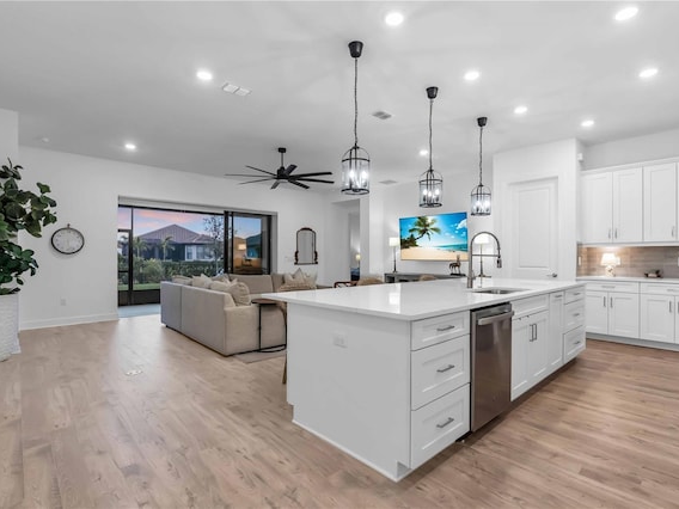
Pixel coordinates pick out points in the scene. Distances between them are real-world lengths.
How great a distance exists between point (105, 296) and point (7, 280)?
2.52 metres

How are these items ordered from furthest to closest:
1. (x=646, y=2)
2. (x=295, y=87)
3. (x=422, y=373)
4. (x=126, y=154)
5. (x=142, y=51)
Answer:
(x=126, y=154)
(x=295, y=87)
(x=142, y=51)
(x=646, y=2)
(x=422, y=373)

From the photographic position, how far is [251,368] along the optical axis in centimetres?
380

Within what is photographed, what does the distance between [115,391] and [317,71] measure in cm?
327

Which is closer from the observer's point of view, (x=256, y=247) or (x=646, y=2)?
(x=646, y=2)

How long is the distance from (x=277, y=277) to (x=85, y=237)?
3441mm

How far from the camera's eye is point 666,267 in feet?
16.3

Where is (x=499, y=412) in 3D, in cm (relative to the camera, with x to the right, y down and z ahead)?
(108, 108, 252)

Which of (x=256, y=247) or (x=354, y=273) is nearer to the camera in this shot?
(x=256, y=247)

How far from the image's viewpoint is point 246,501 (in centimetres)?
175

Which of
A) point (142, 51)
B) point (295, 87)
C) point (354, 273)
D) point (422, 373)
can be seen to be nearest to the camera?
point (422, 373)

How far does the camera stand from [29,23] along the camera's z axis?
2621mm

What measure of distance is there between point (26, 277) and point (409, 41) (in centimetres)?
622

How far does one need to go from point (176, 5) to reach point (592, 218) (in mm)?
5569

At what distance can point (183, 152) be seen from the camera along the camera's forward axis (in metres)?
5.92

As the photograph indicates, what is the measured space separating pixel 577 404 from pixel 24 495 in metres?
3.57

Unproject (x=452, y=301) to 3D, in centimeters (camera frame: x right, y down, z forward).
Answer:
(71, 30, 235)

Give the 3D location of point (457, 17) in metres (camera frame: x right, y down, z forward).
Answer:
(0.81, -1.62, 2.54)

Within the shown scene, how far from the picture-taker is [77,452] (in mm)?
2164

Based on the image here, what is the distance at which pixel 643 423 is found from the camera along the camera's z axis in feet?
8.47

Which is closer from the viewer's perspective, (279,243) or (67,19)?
(67,19)

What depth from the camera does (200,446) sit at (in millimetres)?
2251

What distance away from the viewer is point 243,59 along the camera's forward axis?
10.1 ft
